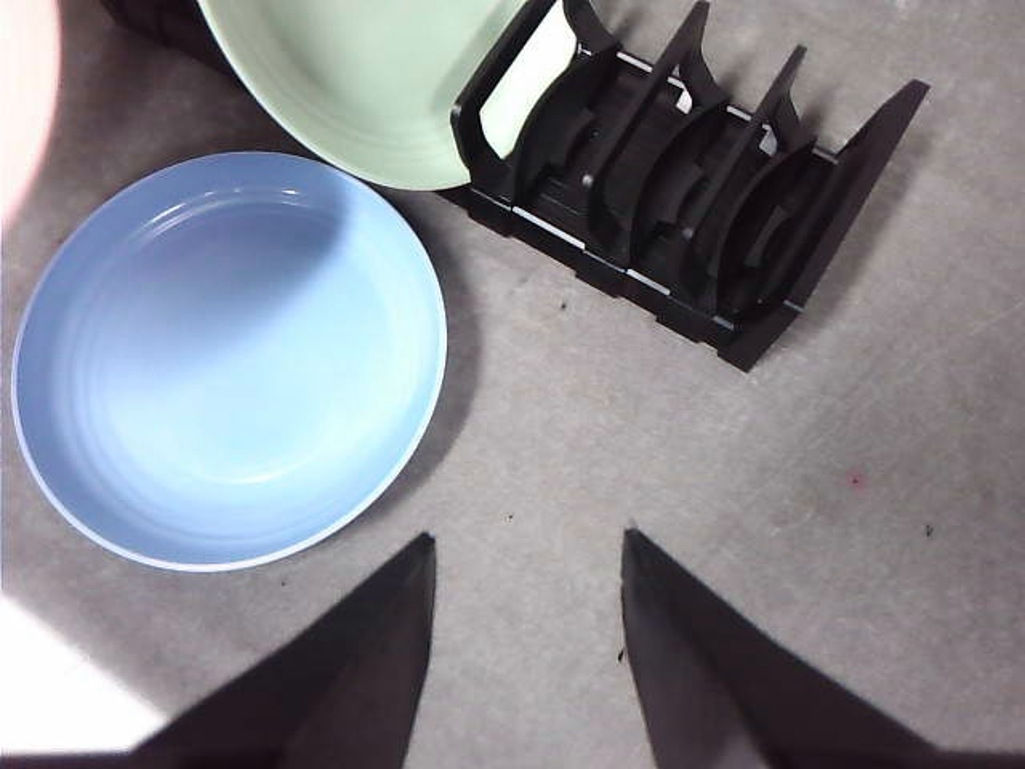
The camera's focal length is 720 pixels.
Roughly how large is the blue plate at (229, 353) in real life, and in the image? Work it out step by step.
True size: about 19.6 cm
Edges: (69, 521), (386, 203)
Size in the image = sqrt((386 - 69)^2 + (521 - 203)^2) = 449 px
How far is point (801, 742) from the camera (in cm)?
6.6
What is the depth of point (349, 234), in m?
0.360
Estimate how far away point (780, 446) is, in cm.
33.9
